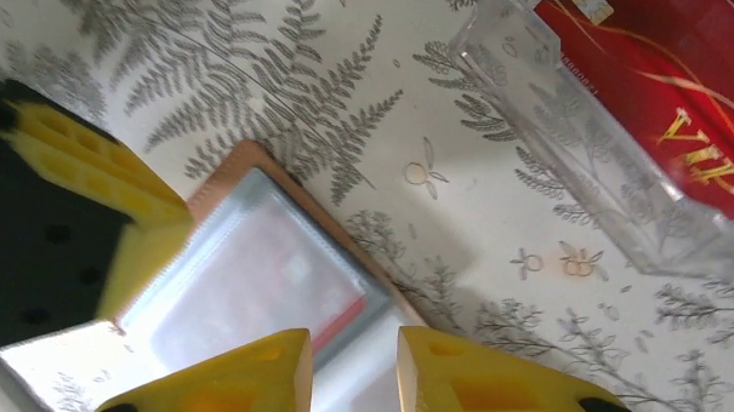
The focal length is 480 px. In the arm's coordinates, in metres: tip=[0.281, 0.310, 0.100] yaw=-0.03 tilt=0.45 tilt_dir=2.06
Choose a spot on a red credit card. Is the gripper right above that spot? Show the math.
Red credit card: pixel (641, 13)
Going straight down, the gripper lands at: (406, 254)
Offset right in the image ≈ 0.066 m
Offset up in the image ≈ 0.073 m
Image right, in the arm's axes = (cos(yaw), sin(yaw)) = (cos(-0.03), sin(-0.03)) = (1.000, -0.030)
Image up, in the arm's axes = (-sin(yaw), cos(yaw)) = (0.030, 1.000)
Move = offset right * image right + offset up * image up = 0.066 * (1.000, -0.030) + 0.073 * (0.030, 1.000) = (0.068, 0.071) m
Goal = tip + move = (0.281, 0.310) + (0.068, 0.071) = (0.349, 0.381) m
Length of the move = sqrt(0.068^2 + 0.071^2) = 0.098 m
Lined up (within 0.02 m)? 0.098 >= 0.02, so no
